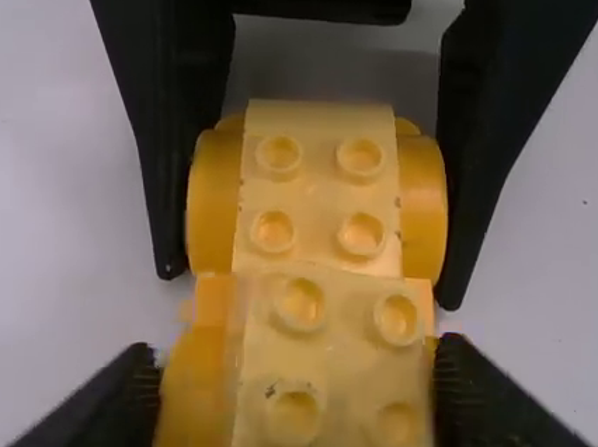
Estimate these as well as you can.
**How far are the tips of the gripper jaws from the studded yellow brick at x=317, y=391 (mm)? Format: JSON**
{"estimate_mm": 13}

